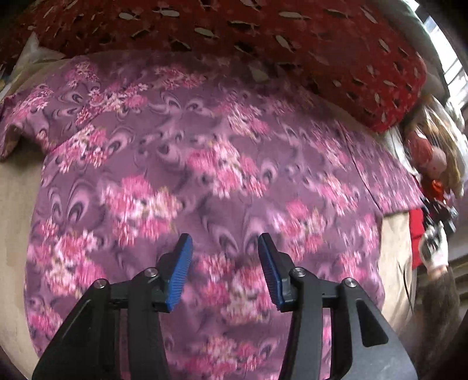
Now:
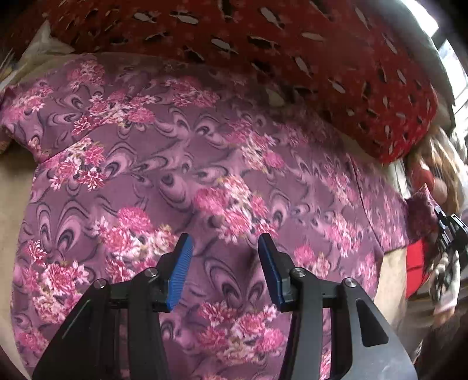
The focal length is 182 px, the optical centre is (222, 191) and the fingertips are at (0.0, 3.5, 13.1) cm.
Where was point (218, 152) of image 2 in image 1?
[207, 123]
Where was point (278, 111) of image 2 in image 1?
[262, 85]
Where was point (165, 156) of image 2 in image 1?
[160, 131]
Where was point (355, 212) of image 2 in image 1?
[349, 174]
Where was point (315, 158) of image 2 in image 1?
[302, 124]
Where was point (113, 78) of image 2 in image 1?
[107, 73]
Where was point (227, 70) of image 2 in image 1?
[212, 55]
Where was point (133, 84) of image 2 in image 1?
[126, 76]
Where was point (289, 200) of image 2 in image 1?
[278, 161]
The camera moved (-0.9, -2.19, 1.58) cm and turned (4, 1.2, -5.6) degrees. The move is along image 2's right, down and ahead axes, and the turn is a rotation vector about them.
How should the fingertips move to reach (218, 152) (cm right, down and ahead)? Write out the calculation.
Same point in image 1: (207, 123)
Lens distortion: too large to triangulate
Depth by eye ≈ 15.5 cm
Right of the camera = (x - centre x) · depth / focal length = (218 - 222) · 15.5 / 182 = -0.3 cm
Down from the camera = (y - centre y) · depth / focal length = (152 - 191) · 15.5 / 182 = -3.3 cm
Offset = (right, down, depth) - fingertips = (-0.3, -3.3, 15.5) - (0.0, 3.5, 13.1) = (-0.3, -6.8, 2.4) cm
Is that point where the fingertips would close? no
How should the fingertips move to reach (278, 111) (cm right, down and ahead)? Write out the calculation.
Same point in image 1: (262, 85)
Lens distortion: too large to triangulate
Depth by eye ≈ 22.3 cm
Right of the camera ≈ 7.6 cm
Down from the camera ≈ -10.9 cm
Offset = (right, down, depth) - fingertips = (7.6, -10.9, 22.3) - (0.0, 3.5, 13.1) = (7.6, -14.4, 9.2) cm
Is that point where the fingertips would close? no
